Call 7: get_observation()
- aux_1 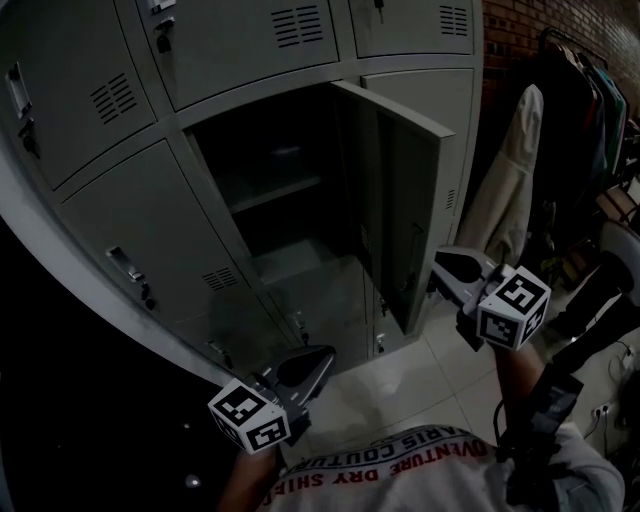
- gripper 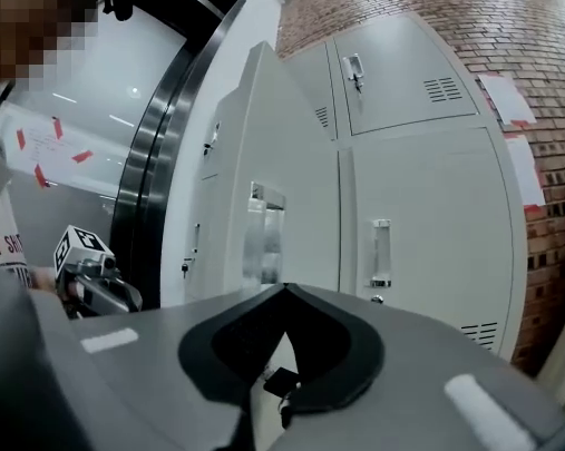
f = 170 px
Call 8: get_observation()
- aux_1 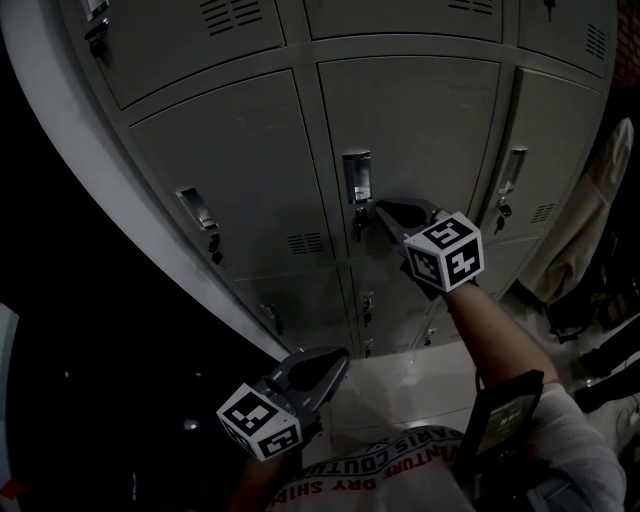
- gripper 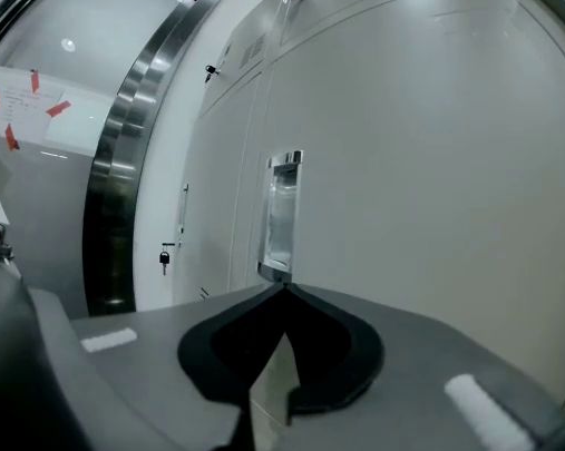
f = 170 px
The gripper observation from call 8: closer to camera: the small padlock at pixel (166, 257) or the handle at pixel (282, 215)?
the handle

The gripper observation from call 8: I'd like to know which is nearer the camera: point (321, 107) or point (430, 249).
point (430, 249)

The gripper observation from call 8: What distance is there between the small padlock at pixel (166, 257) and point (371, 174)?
0.394 meters

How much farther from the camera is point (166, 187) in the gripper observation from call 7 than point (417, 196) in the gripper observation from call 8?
0.491 meters

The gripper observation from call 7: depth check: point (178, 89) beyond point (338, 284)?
yes

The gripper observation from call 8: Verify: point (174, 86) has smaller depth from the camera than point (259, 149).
no

